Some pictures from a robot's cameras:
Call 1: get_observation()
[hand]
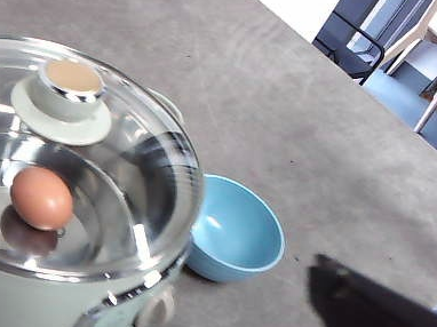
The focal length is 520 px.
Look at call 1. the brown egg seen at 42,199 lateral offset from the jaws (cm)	left: 8.0
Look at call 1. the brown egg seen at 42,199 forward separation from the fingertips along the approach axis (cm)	26.0
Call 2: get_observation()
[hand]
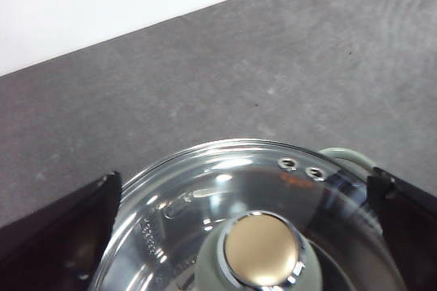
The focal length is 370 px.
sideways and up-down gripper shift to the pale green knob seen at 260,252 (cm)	right: 0.8, then down: 7.1
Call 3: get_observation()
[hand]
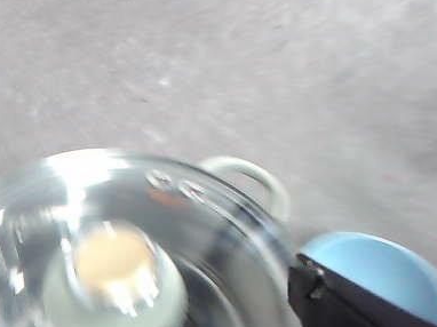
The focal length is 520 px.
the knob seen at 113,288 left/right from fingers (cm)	left: 1.4
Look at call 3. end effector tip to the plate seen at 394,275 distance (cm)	35.7
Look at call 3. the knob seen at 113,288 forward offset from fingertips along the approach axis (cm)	9.4
